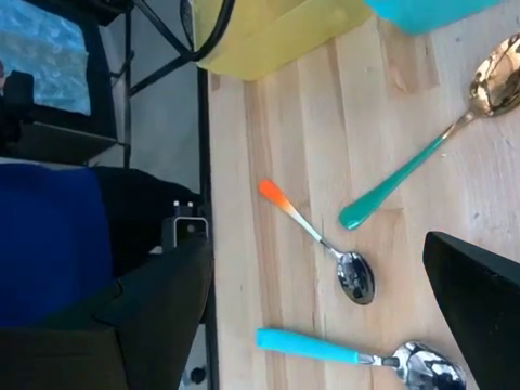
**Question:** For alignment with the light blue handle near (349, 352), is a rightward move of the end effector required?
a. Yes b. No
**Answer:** a.

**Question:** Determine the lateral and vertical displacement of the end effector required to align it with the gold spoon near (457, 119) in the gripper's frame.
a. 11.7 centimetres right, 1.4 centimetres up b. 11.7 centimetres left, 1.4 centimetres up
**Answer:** a.

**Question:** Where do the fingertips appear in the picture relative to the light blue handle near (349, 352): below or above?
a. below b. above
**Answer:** b.

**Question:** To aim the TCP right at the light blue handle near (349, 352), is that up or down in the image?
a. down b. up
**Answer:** a.

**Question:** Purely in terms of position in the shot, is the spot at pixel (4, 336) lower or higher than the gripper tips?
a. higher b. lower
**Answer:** b.

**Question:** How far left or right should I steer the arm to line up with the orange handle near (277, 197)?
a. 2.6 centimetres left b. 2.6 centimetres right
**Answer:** a.

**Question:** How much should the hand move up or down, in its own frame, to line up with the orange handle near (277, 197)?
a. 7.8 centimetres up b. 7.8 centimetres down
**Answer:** b.

